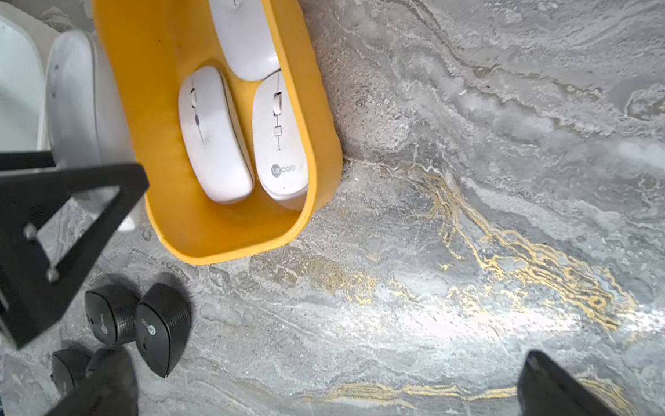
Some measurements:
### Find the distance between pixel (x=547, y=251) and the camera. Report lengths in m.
0.247

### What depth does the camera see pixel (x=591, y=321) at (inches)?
9.6

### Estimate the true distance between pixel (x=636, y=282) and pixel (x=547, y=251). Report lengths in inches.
1.8

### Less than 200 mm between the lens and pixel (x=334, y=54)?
No.

